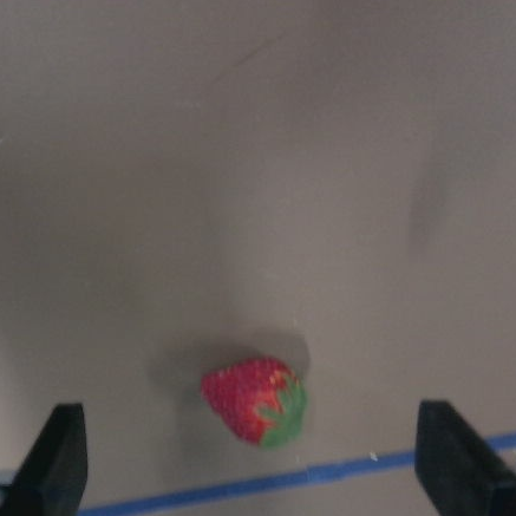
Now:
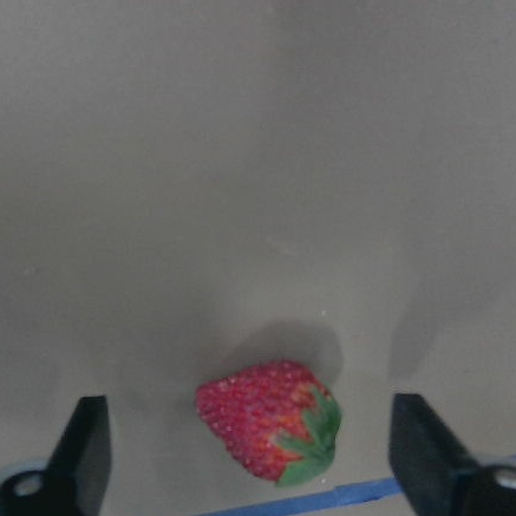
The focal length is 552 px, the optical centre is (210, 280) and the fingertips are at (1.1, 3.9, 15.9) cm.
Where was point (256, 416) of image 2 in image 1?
[244, 395]
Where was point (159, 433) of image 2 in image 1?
[173, 412]
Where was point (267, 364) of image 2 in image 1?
[253, 358]
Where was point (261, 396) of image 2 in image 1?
[248, 380]
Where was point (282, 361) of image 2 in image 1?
[264, 356]
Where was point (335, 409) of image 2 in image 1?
[302, 390]
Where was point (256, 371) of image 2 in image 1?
[245, 363]
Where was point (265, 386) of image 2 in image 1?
[251, 374]
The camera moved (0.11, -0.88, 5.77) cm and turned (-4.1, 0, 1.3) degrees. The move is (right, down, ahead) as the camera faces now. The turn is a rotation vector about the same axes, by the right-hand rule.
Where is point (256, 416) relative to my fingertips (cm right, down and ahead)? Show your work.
Same point in image 1: (244, 395)
Lens distortion: small
Corrected for the turn = (244, 395) rotated by (4.1, 0, -1.3) degrees = (246, 354)
Disparity in y = 354 - 416 = -62 px
Pixels from centre = 354 - 280 = 74 px
Depth = (focal length * move down - pixels from centre * move ahead) / disparity = (552 * (-0.88) - 74 * 5.77) / (-62) = (-485.76 - 426.98) / (-62) = -912.74 / (-62) = 14.7 cm
Right of the camera = (x - centre x) * depth / focal length = (256 - 210) * 14.7 / 552 = 1.2 cm
Down from the camera = (y - centre y) * depth / focal length = (416 - 280) * 14.7 / 552 = 3.6 cm
From the fingertips = (right, down, depth) - fingertips = (1.2, 3.6, 14.7) - (1.1, 3.9, 15.9) = (0.1, -0.3, -1.2) cm
If I closed now, would that point be between the fingertips? yes
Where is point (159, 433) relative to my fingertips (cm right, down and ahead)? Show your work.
Same point in image 1: (173, 412)
Lens distortion: small
Corrected for the turn = (173, 412) rotated by (4.1, 0, -1.3) degrees = (176, 372)
Disparity in y = 372 - 433 = -61 px
Pixels from centre = 372 - 280 = 92 px
Depth = (focal length * move down - pixels from centre * move ahead) / disparity = (552 * (-0.88) - 92 * 5.77) / (-61) = (-485.76 - 530.84) / (-61) = -1016.6 / (-61) = 16.7 cm
Right of the camera = (x - centre x) * depth / focal length = (159 - 210) * 16.7 / 552 = -1.5 cm
Down from the camera = (y - centre y) * depth / focal length = (433 - 280) * 16.7 / 552 = 4.6 cm
From the fingertips = (right, down, depth) - fingertips = (-1.5, 4.6, 16.7) - (1.1, 3.9, 15.9) = (-2.6, 0.7, 0.8) cm
If I closed now, would that point be between the fingertips? maybe
